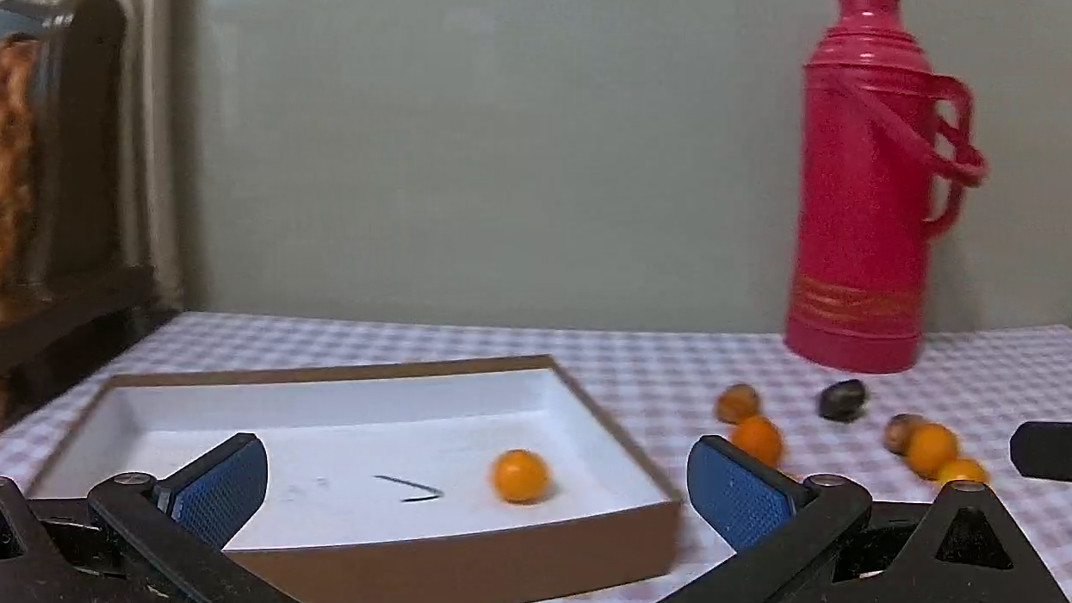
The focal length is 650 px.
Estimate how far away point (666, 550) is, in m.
0.28
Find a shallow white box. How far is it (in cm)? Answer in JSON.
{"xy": [161, 422], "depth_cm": 41.4}
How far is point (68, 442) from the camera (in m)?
0.32
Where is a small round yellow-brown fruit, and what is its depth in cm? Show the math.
Position in the image: (520, 473)
Endpoints: (492, 476), (549, 476)
Span in the image = 549 - 492 = 57 px
Real span ≈ 3.3 cm
Depth = focal length * real span / span in the image = 650 * 3.3 / 57 = 37.6 cm
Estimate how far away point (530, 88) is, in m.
0.66
